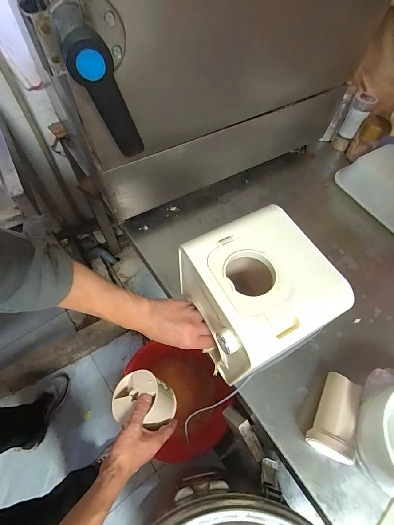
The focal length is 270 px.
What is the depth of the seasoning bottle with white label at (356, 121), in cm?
80.2
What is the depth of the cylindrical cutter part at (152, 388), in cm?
55.5
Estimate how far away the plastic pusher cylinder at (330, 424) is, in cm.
45.3
